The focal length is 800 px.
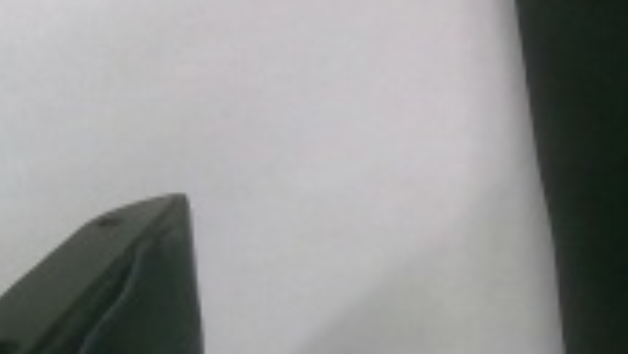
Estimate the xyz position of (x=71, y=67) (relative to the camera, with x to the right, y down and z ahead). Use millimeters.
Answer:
(-50, -23, 174)

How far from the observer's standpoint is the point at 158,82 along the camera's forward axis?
173 millimetres

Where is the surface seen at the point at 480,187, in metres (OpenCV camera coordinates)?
(0.035, 0.002, 0.163)

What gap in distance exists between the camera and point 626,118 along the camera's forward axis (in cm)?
16.7

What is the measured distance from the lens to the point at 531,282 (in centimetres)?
15.2

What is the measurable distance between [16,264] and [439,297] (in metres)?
0.078

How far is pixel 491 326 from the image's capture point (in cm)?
14.8

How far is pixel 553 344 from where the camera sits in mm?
146

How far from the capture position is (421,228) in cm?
15.8

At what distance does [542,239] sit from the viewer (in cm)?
15.7

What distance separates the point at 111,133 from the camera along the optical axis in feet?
0.547

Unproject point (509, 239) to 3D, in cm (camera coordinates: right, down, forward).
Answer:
(4.0, 1.3, 15.7)

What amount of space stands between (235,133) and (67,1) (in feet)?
0.165

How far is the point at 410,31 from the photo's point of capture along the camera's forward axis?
18.3 centimetres

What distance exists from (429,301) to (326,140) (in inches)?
1.59

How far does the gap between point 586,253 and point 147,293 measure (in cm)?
9.8

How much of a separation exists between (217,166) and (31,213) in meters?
0.035
